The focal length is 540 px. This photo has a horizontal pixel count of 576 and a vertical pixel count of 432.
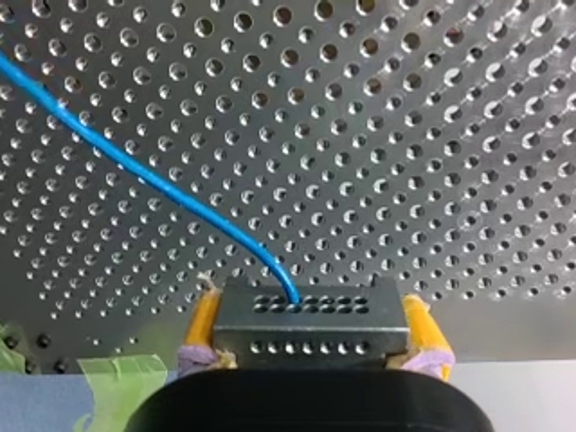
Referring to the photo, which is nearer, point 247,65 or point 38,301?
point 247,65

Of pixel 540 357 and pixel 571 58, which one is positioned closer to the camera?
pixel 571 58

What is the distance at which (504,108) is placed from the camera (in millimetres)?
278

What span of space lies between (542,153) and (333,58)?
12.4cm

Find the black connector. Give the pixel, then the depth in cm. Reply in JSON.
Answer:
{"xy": [317, 342], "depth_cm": 11.4}

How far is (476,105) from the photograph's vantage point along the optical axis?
10.99 inches

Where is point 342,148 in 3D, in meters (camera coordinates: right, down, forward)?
(0.031, -0.038, 0.303)

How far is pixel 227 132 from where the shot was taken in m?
0.306

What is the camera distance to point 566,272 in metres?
0.333

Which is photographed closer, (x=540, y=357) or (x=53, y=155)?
(x=53, y=155)

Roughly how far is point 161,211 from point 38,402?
29.5cm

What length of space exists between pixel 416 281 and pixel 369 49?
0.155 meters

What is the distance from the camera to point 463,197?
12.26 inches

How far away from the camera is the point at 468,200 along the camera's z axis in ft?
1.023

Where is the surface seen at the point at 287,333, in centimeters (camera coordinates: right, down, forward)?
(0.0, 2.5, 11.3)

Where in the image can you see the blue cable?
[132,164]

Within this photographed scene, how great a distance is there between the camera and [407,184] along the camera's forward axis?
0.311 meters

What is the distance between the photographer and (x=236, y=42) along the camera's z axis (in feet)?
0.906

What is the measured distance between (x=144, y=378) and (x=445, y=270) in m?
0.258

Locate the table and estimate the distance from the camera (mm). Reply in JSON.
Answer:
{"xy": [477, 135], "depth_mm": 289}
